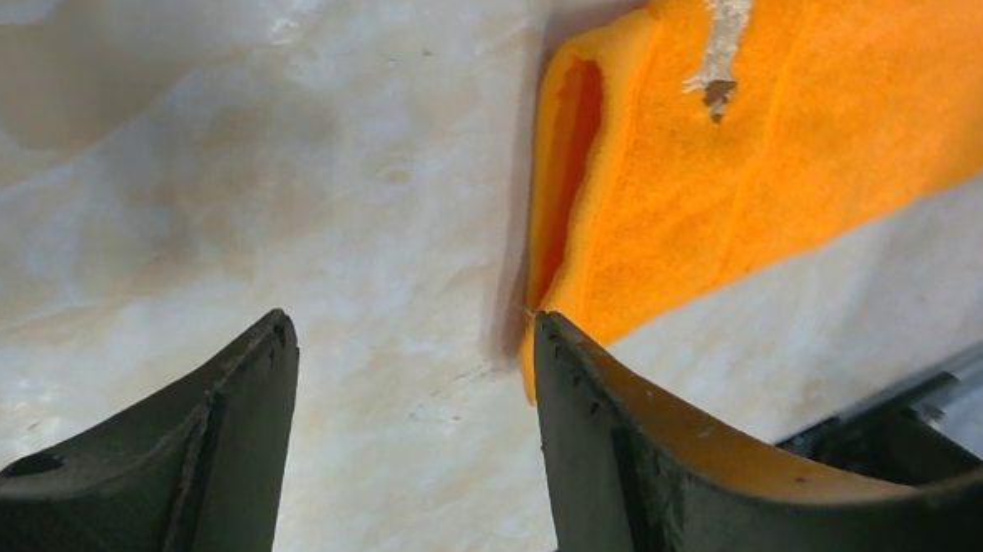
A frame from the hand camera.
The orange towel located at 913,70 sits 24.7 cm from the gripper's fingertips.
